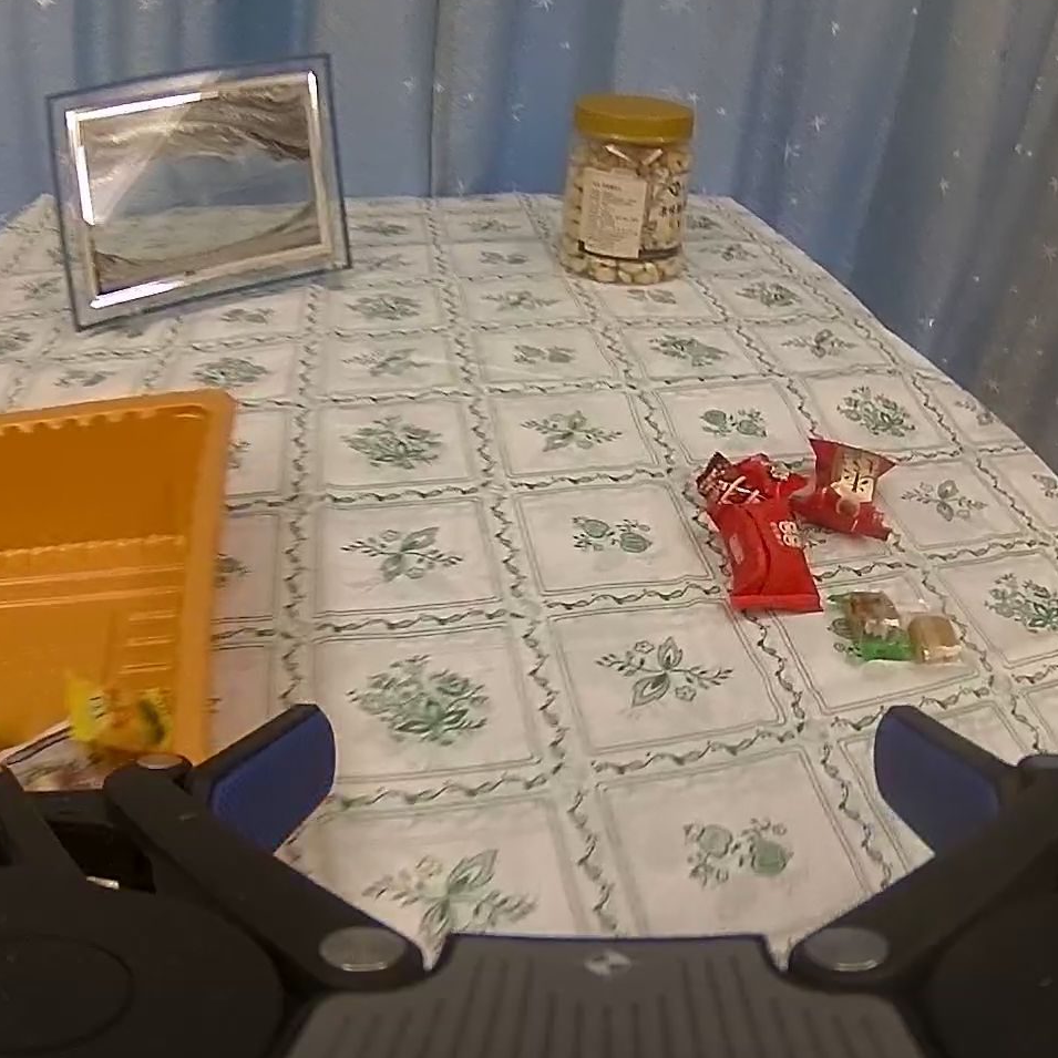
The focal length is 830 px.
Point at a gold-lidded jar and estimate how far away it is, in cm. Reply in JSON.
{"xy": [629, 163], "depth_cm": 58.9}
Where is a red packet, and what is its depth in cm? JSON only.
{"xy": [839, 497], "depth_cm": 41.3}
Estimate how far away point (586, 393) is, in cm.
50.0
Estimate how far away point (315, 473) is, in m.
0.41
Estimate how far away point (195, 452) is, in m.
0.35
